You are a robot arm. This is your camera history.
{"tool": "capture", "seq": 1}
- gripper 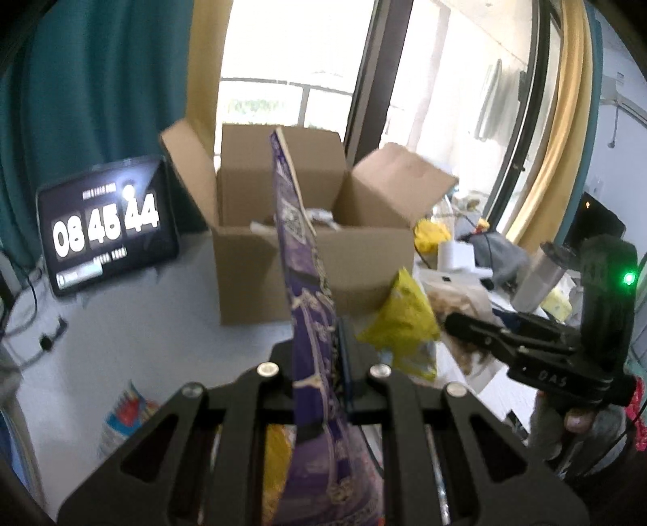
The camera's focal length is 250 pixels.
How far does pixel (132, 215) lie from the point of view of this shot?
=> 296 millimetres
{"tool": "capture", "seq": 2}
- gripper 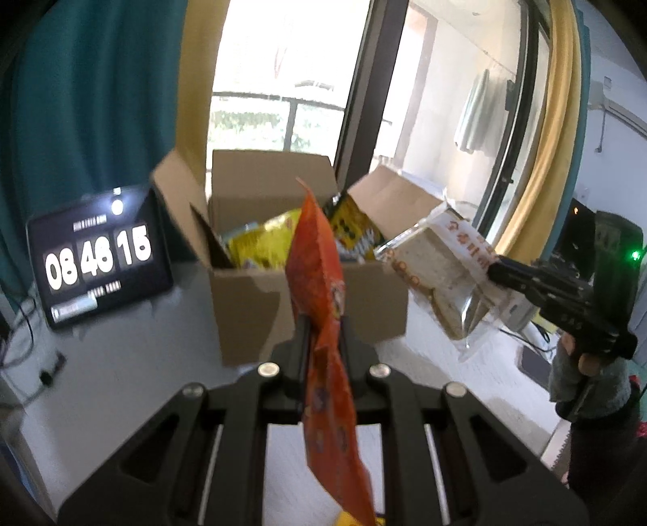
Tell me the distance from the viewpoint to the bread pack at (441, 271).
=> 199 millimetres
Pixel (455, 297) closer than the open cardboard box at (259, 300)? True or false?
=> true
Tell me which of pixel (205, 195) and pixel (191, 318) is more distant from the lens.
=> pixel (205, 195)
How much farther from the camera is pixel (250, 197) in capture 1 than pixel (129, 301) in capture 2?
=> 167 millimetres
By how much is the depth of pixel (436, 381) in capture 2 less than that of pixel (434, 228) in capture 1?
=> 188 millimetres
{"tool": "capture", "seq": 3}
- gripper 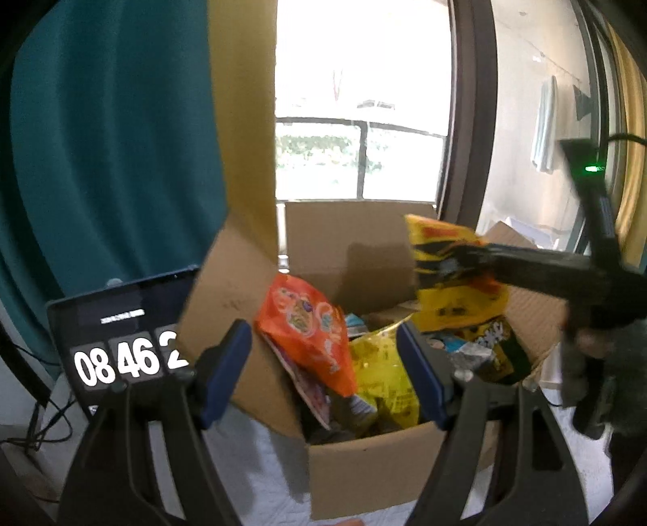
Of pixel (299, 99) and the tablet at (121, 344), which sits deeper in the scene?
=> pixel (299, 99)
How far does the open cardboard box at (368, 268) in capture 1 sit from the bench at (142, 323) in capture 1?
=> 311 millimetres
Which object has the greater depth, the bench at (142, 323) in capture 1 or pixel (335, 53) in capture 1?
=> pixel (335, 53) in capture 1
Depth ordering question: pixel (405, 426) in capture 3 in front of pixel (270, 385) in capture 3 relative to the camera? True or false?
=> false
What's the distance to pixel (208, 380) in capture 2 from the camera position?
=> 260 millimetres
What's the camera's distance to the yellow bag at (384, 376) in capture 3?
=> 207 millimetres
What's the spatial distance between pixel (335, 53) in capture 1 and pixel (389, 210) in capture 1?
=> 1916 millimetres
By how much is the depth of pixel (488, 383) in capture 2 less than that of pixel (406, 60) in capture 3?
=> 1087 millimetres
